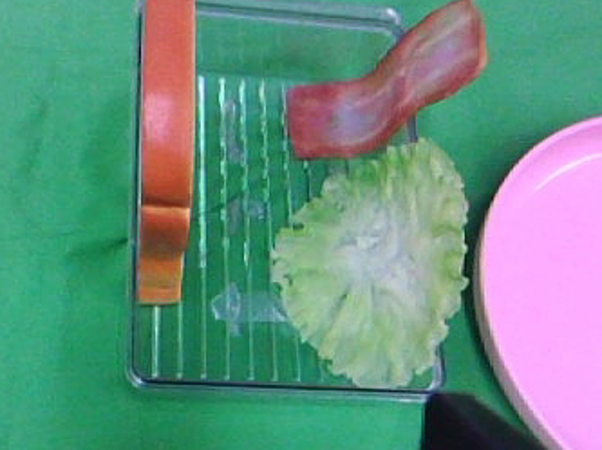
What gripper opening do I need for the lettuce leaf at 369,257?
0.099 m

Compute the depth of the lettuce leaf at 369,257 in camera coordinates.
0.427 m

